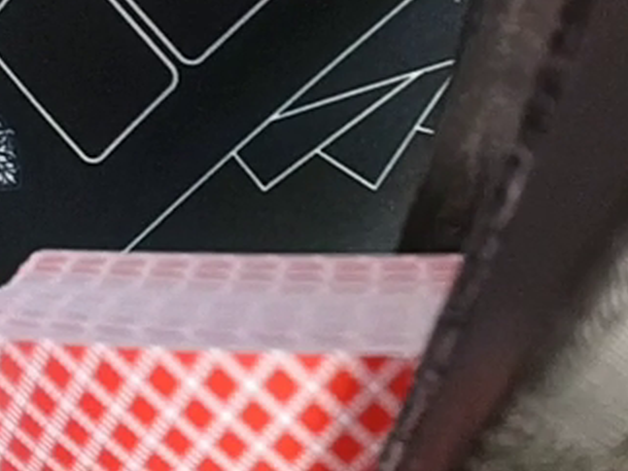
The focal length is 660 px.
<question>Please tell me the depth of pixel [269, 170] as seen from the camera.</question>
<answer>15.4 centimeters</answer>
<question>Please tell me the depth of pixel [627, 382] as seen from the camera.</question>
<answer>2.5 centimeters</answer>
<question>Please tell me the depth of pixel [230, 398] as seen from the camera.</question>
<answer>4.3 centimeters</answer>
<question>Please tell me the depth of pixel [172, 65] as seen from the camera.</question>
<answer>14.5 centimeters</answer>
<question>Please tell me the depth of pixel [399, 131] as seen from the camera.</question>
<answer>14.9 centimeters</answer>
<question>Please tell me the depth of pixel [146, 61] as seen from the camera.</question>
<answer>14.5 centimeters</answer>
